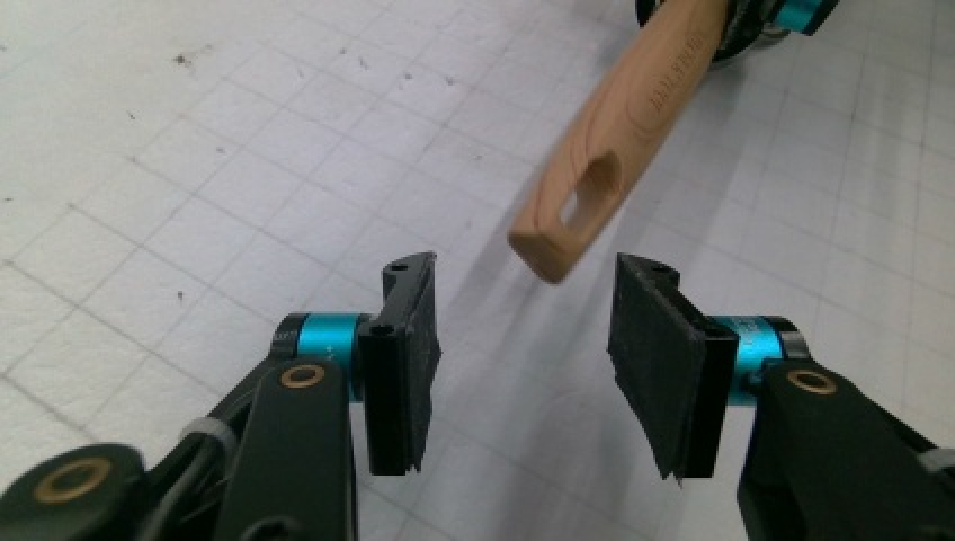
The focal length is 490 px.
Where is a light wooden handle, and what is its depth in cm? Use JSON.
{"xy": [627, 116], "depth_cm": 10.3}
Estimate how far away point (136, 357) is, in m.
0.12
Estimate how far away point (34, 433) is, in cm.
10.6
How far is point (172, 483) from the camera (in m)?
0.06
